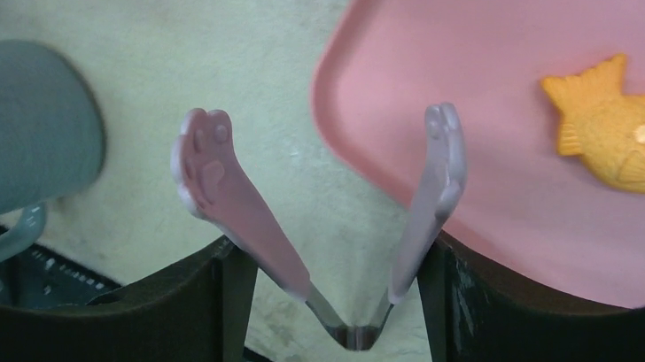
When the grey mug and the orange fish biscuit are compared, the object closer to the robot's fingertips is the orange fish biscuit.
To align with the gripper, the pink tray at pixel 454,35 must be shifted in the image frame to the left.
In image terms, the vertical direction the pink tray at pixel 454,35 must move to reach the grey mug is down.
